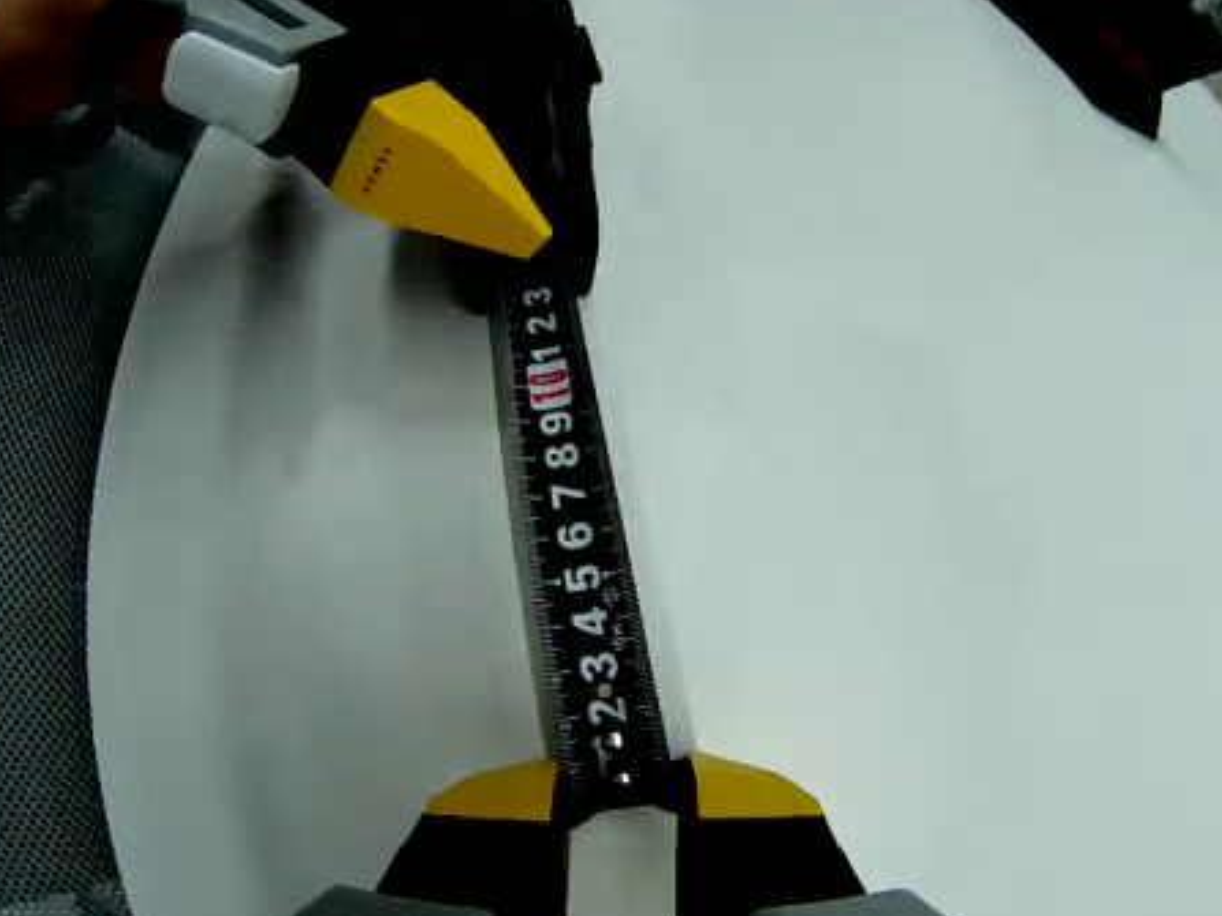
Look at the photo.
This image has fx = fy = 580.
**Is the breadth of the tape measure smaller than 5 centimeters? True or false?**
True

